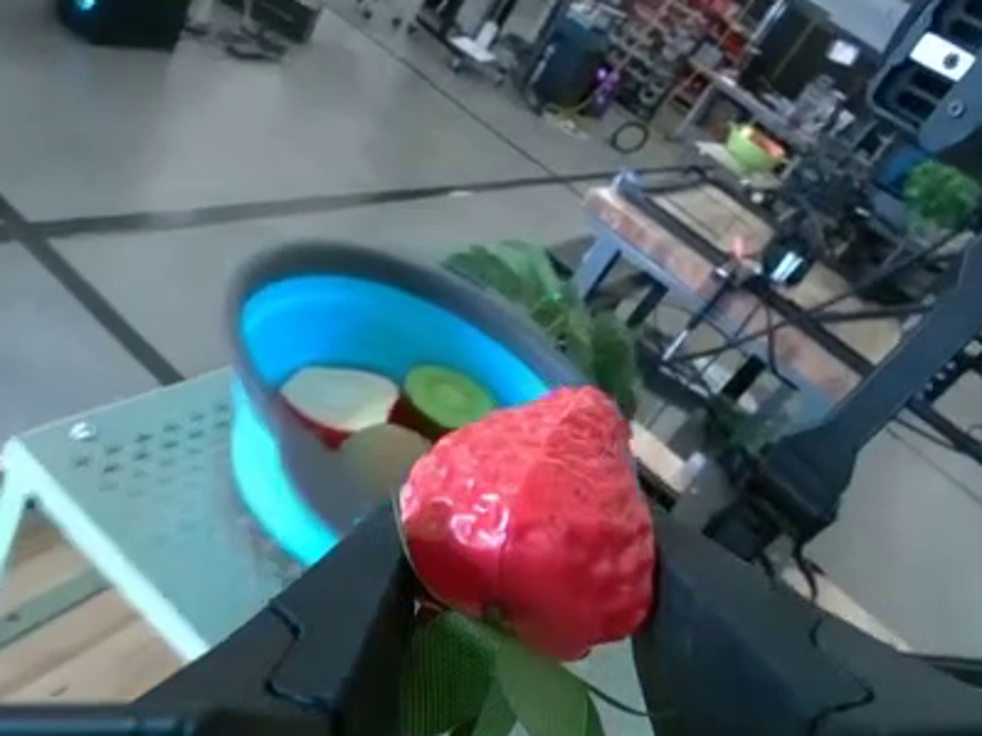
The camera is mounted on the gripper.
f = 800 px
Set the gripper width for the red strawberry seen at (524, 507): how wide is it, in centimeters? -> 2.8
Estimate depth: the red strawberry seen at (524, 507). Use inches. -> 3.5
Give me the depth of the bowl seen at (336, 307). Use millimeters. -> 403
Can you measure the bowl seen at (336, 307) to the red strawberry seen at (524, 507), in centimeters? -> 32.8
